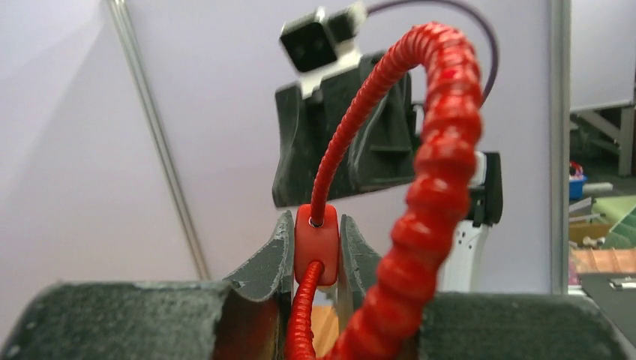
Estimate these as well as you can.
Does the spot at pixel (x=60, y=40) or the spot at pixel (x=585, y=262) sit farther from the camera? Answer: The spot at pixel (x=585, y=262) is farther.
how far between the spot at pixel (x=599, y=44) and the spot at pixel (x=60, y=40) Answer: My estimate is 4066 mm.
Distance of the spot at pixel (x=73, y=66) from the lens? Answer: Close to 752 mm.
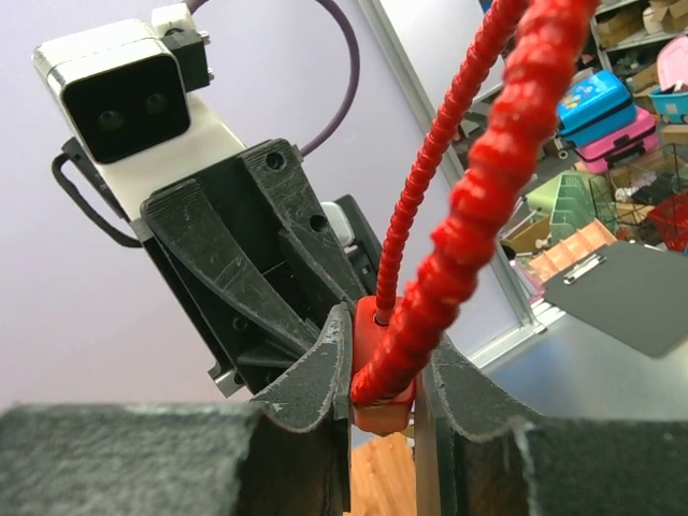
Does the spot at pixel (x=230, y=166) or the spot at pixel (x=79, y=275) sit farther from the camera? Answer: The spot at pixel (x=79, y=275) is farther.
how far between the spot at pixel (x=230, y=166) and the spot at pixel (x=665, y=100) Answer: My estimate is 3970 mm.
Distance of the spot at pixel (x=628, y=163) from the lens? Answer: Close to 2513 mm.
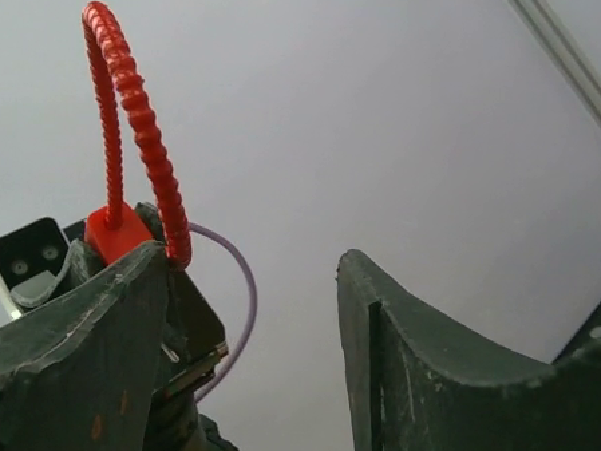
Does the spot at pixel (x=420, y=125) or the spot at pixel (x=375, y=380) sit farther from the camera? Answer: The spot at pixel (x=420, y=125) is farther.
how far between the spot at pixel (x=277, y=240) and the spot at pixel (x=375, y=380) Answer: My estimate is 682 mm.
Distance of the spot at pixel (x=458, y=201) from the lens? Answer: Close to 835 mm.
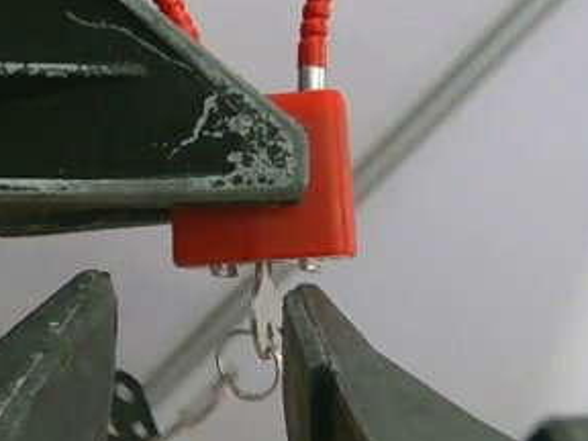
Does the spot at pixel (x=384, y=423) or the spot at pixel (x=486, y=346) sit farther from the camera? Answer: The spot at pixel (x=486, y=346) is farther.
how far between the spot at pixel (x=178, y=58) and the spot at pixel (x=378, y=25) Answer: My estimate is 714 mm.
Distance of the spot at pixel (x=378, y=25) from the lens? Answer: Close to 843 mm.
